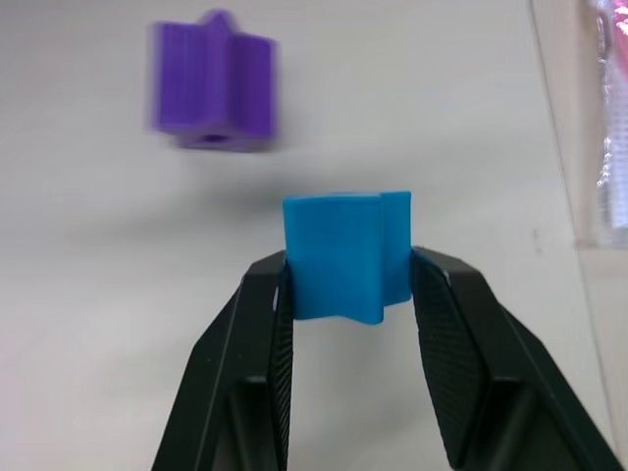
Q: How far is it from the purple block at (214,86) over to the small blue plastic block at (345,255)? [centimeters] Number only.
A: 5.3
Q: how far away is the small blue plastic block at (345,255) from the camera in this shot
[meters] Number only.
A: 0.086
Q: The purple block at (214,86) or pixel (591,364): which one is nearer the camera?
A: purple block at (214,86)
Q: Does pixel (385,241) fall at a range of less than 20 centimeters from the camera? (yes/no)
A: Yes
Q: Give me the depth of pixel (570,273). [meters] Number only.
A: 0.187
